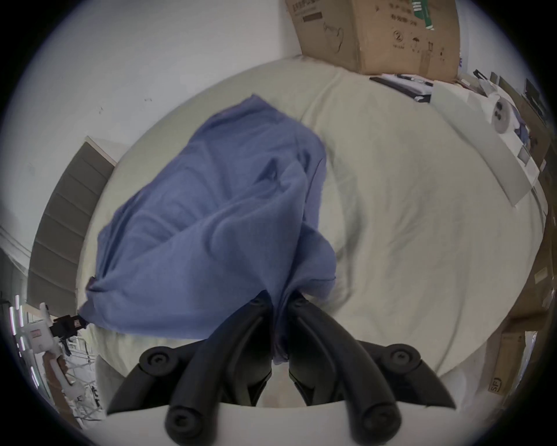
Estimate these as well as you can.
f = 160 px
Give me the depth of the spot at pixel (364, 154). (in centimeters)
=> 17.2cm.
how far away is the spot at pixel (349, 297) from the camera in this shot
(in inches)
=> 4.7in from the camera.
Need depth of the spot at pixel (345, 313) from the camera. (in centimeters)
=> 11.4cm from the camera.
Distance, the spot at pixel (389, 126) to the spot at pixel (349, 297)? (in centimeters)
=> The distance is about 24.1cm.
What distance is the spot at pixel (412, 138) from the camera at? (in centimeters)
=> Roughly 16.4cm from the viewpoint.
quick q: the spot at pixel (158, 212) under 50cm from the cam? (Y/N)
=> Y
